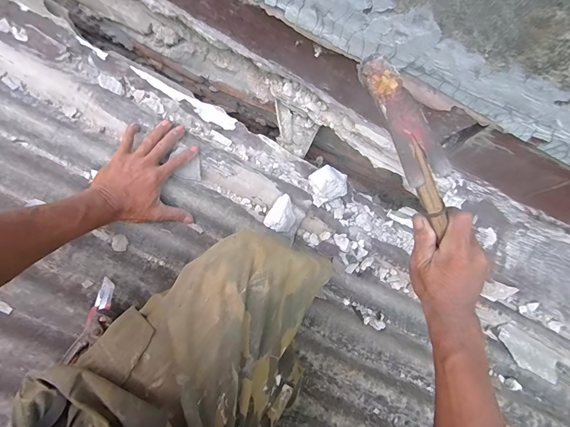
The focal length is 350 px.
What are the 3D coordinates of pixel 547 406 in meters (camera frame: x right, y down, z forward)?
(0.537, 0.395, 0.713)

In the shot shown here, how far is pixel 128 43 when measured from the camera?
2.286 ft

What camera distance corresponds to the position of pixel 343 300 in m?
0.631

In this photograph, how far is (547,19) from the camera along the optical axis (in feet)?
0.999

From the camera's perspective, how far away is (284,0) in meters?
0.408

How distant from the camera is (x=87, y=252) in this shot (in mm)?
517

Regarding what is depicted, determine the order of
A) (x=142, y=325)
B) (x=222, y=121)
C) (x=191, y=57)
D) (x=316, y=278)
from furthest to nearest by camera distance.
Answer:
(x=191, y=57) → (x=222, y=121) → (x=316, y=278) → (x=142, y=325)

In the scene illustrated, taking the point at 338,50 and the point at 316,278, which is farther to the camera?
the point at 316,278

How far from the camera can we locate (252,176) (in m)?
0.583

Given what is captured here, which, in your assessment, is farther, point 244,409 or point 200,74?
point 200,74

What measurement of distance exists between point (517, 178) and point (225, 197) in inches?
18.62

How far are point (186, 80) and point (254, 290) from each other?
516 mm

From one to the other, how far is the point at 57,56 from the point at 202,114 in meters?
0.231

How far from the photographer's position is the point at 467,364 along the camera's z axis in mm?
354

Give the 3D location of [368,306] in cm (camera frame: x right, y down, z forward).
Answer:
(15.2, 17.0, 63.4)

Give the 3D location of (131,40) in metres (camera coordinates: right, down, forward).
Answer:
(-0.308, -0.345, 0.685)

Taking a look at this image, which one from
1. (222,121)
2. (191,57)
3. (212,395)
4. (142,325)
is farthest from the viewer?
(191,57)

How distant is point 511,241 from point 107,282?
2.332 ft

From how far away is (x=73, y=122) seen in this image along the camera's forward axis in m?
0.538

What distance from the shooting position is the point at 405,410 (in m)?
0.637

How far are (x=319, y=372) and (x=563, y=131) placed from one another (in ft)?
1.630

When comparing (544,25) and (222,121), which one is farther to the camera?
(222,121)

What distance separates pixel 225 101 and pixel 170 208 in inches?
13.20
